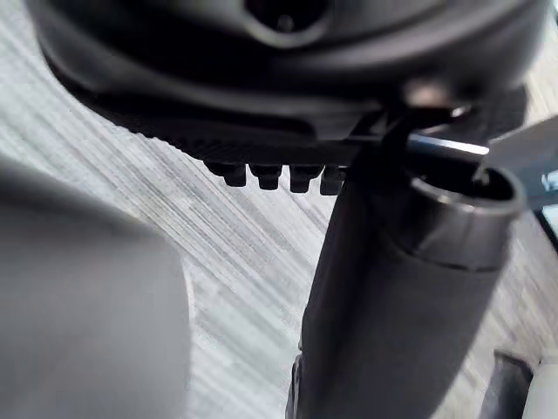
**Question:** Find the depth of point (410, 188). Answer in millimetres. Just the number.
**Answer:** 44

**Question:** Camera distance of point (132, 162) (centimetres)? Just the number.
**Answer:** 53.7

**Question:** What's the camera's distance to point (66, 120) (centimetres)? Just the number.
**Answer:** 49.0

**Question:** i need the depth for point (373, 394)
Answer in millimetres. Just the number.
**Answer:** 50

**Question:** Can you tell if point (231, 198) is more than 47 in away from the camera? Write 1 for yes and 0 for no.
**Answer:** 0

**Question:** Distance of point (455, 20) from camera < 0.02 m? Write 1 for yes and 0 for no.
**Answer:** 0

